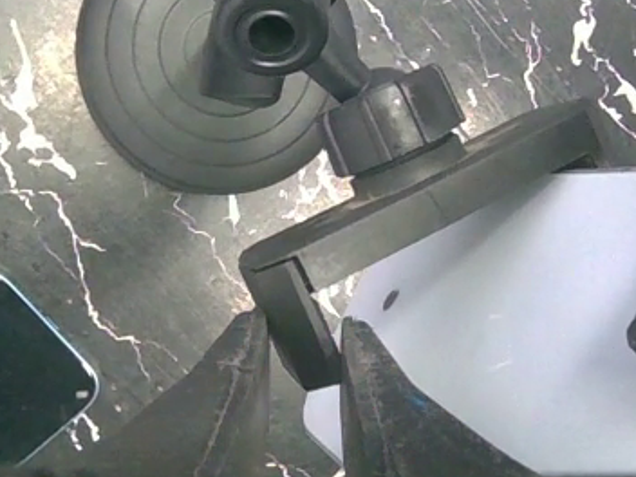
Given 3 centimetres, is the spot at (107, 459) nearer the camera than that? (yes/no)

no

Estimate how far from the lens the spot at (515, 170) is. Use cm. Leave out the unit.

14.4

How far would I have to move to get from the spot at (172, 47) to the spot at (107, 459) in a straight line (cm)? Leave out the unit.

26.2

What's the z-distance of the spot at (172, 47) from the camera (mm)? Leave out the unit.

319

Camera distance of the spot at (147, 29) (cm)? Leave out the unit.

31.6

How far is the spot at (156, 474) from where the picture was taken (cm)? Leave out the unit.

7.5

